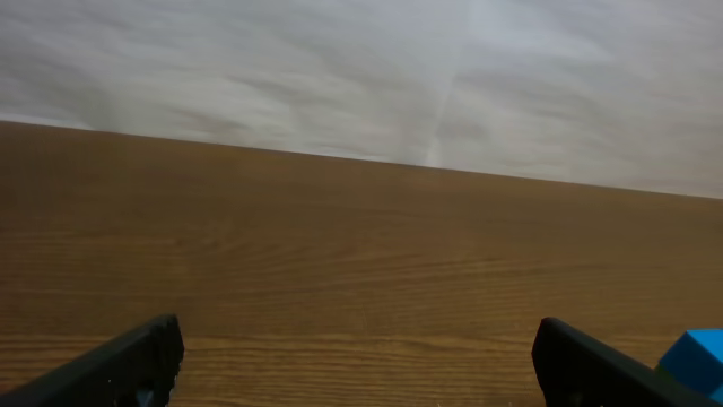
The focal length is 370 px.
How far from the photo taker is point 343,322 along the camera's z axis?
32.8cm

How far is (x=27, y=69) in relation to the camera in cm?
51.3

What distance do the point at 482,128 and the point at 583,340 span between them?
619mm

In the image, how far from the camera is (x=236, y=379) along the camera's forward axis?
10.47 inches

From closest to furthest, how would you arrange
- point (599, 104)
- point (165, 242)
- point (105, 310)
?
point (105, 310)
point (165, 242)
point (599, 104)

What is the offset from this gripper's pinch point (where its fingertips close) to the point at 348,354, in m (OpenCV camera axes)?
(-0.004, 0.088, 0.204)

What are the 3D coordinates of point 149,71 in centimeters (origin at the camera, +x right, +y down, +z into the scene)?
(-30.0, -19.5, 53.5)

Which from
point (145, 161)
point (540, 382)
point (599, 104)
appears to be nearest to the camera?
point (540, 382)

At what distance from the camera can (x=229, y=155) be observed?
57.2cm

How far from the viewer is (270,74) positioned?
1.831 ft

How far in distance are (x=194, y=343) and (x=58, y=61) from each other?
1.589 feet

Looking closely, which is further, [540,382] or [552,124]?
[552,124]

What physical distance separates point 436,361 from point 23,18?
0.658 meters

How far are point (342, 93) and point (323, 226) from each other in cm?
24.6

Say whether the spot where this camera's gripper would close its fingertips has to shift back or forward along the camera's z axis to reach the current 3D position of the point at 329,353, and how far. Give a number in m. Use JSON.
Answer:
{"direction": "forward", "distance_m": 0.202}

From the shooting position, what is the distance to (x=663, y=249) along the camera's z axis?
0.559 m

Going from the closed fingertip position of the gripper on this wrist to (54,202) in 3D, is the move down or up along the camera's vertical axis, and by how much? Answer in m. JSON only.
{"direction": "up", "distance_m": 0.037}

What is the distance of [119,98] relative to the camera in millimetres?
548

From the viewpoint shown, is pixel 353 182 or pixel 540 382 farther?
pixel 353 182

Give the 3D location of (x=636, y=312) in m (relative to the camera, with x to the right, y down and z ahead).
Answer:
(0.322, 0.123, 0.413)

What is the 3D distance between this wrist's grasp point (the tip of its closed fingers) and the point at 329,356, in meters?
0.219

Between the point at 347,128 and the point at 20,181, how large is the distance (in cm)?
43.7

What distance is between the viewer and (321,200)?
504 millimetres

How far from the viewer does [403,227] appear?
0.482m

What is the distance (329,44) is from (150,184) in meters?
0.319

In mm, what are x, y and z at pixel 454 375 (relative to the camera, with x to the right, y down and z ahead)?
(84, 141, 301)

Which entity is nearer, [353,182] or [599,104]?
[353,182]
